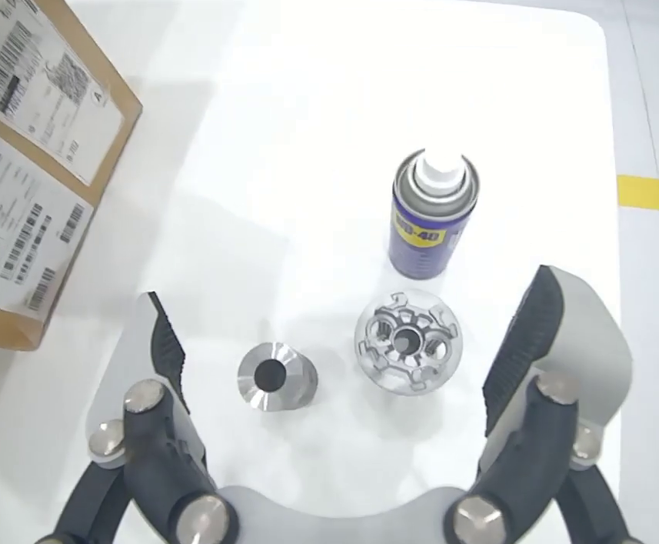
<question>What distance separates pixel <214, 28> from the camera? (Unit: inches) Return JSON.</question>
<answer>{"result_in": 14.7}</answer>
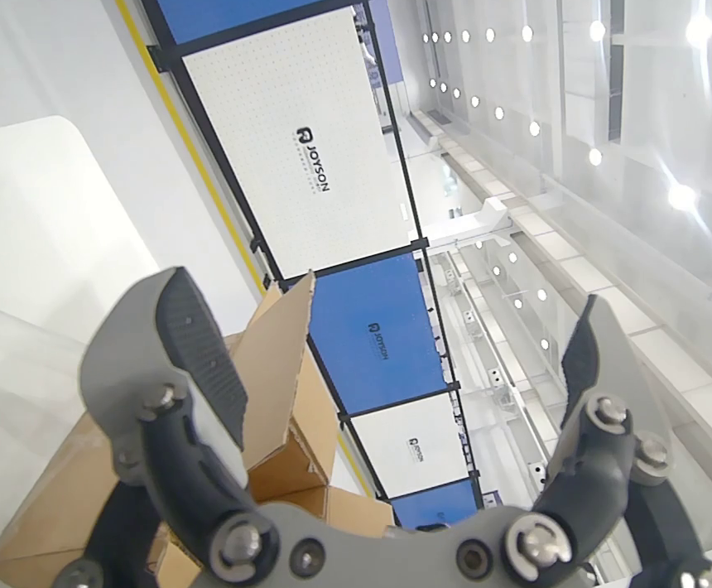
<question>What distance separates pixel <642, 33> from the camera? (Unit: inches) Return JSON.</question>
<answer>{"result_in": 269.4}</answer>
